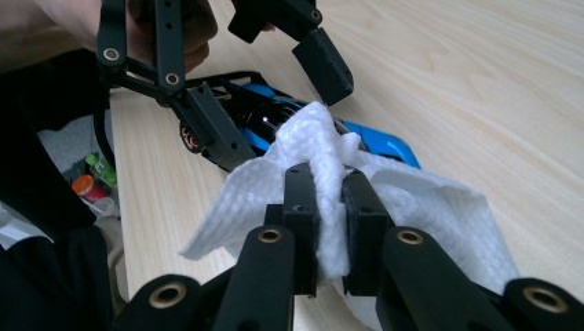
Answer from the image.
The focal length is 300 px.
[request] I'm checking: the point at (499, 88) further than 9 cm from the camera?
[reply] yep
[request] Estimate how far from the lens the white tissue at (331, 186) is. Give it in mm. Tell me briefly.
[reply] In camera coordinates, the white tissue at (331, 186) has a depth of 91 mm.
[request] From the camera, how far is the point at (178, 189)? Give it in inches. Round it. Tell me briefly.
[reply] From the viewpoint of this photo, the point at (178, 189) is 8 in away.
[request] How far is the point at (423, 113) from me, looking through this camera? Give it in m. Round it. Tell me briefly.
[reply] In this image, the depth of the point at (423, 113) is roughly 0.19 m.
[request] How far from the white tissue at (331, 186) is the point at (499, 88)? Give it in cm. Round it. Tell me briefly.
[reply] The point at (499, 88) and the white tissue at (331, 186) are 16 cm apart.
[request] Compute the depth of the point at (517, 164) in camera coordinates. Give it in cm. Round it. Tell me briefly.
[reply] The point at (517, 164) lies at roughly 15 cm from the camera.
